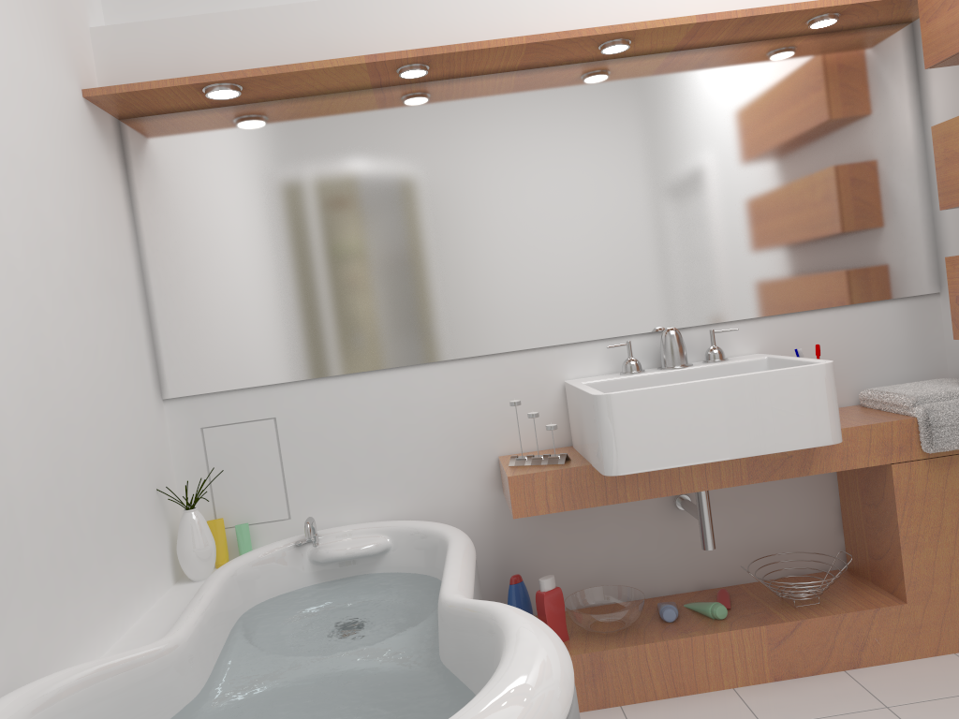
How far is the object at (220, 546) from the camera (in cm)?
264.4
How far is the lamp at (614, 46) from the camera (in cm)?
250.6
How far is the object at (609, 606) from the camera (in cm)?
254.9
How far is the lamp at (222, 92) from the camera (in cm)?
242.5
